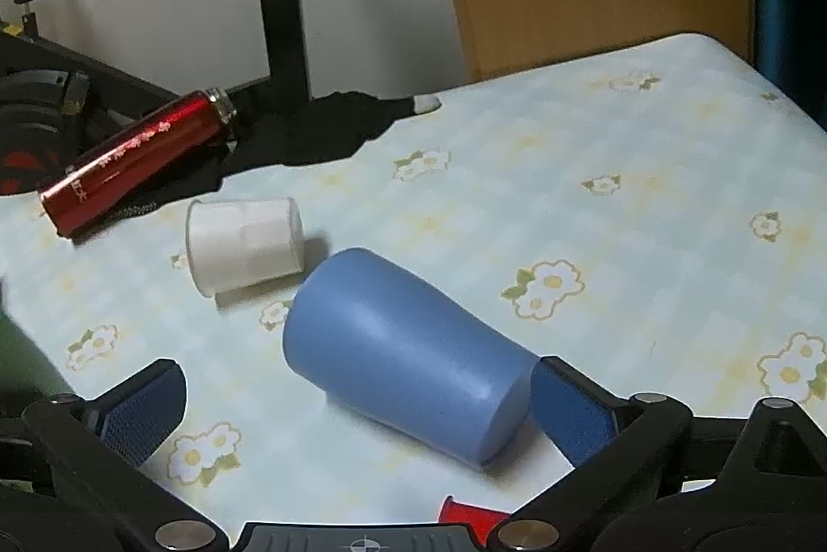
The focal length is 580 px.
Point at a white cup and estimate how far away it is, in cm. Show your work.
Pixel: (245, 243)
Opposite edges: (186, 249), (304, 246)
Span in pixels = √((304 - 186)² + (249 - 246)²) = 118 px
Actual span ≈ 7.3 cm
Distance from the camera = focal length · actual span / span in pixels = 580 · 7.3 / 118 = 35.9 cm
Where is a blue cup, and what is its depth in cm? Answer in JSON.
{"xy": [401, 353], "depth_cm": 23.3}
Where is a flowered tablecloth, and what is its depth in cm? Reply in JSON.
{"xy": [658, 228], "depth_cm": 31.8}
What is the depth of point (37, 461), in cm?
7.5
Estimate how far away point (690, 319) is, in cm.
26.2
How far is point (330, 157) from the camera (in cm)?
48.7
